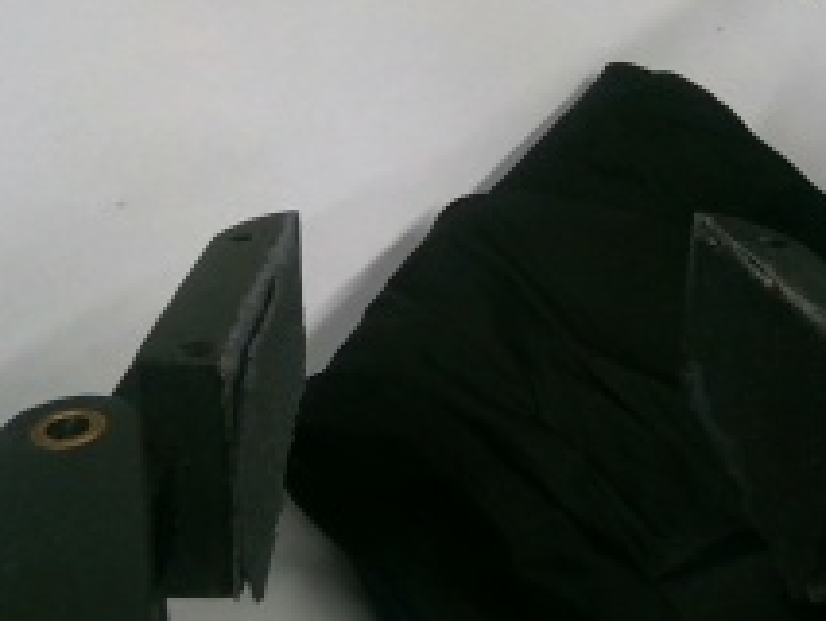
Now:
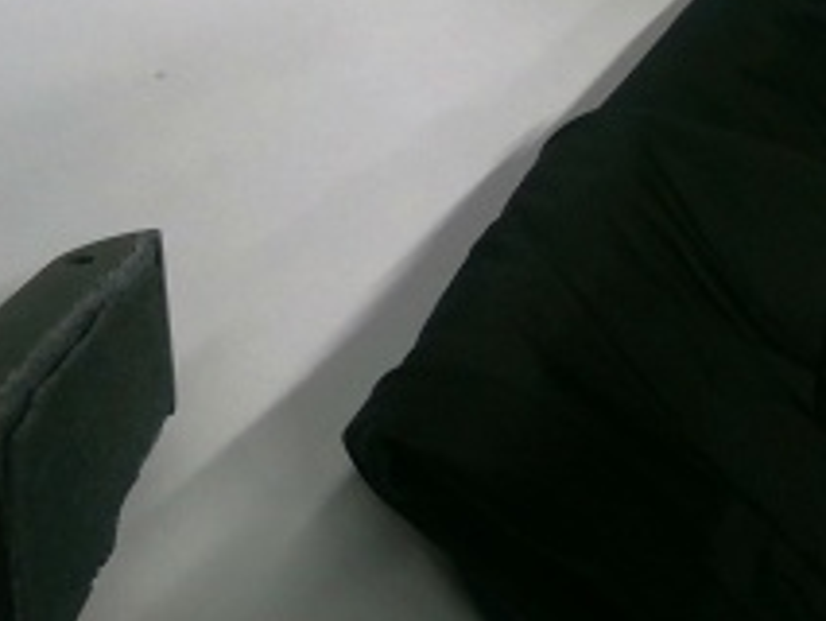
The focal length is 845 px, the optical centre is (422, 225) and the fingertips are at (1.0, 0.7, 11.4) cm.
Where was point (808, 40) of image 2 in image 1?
[661, 133]
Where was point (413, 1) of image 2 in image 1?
[331, 128]
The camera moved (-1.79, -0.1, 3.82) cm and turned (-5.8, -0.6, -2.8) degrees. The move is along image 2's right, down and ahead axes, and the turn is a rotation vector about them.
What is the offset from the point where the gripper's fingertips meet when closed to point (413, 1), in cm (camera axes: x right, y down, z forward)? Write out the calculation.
In image 1: (331, 128)
Lens distortion: small
Corrected for the turn = (331, 128) rotated by (5.8, 0.6, 2.8) degrees = (345, 36)
Shift in x = 345 - 413 = -68 px
Pixels from centre = 345 - 422 = -77 px
Depth = (focal length * move right - pixels from centre * move ahead) / shift = (845 * (-1.79) - (-77) * 3.82) / (-68) = (-1512.55 - (-294.14)) / (-68) = -1218.41 / (-68) = 17.9 cm
Right of the camera = (x - centre x) * depth / focal length = (413 - 422) * 17.9 / 845 = -0.2 cm
Down from the camera = (y - centre y) * depth / focal length = (1 - 225) * 17.9 / 845 = -4.7 cm
From the fingertips = (right, down, depth) - fingertips = (-0.2, -4.7, 17.9) - (1.0, 0.7, 11.4) = (-1.2, -5.4, 6.5) cm
Between the fingers? no
